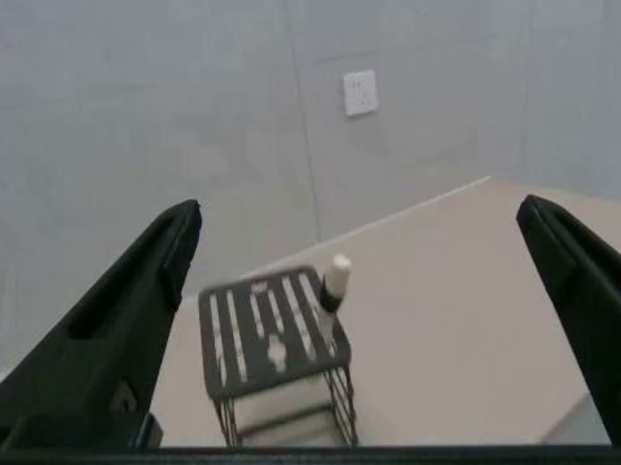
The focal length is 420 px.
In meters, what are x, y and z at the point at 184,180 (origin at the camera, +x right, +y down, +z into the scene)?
(-0.222, -0.092, 0.762)

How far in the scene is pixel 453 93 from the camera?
43.21 inches

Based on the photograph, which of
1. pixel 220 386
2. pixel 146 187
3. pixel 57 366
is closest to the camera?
pixel 57 366

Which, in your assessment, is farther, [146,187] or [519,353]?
[146,187]

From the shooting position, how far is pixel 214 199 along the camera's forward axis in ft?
2.634

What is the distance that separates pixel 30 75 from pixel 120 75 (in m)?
0.116

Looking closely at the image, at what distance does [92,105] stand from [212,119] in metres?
0.190

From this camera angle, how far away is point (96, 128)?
665 mm

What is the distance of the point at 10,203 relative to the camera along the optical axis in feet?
2.062

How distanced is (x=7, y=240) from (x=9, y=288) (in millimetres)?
74

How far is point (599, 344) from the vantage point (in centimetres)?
8.6

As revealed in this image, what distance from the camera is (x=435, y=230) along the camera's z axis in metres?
0.981

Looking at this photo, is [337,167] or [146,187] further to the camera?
[337,167]

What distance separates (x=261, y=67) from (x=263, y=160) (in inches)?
6.76

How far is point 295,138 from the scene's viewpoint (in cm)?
87.2

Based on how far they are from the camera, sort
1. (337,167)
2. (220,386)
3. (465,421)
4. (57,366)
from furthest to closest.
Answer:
(337,167), (465,421), (220,386), (57,366)

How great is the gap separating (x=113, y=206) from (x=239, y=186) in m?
0.225

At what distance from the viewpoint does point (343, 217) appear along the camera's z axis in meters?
0.997

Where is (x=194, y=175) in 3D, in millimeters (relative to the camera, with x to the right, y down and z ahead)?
(-207, -103, 771)

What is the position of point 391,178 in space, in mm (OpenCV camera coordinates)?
(202, -134, 1056)

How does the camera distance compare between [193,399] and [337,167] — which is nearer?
[193,399]

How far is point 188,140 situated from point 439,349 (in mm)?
537

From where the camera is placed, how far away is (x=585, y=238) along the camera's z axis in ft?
0.324
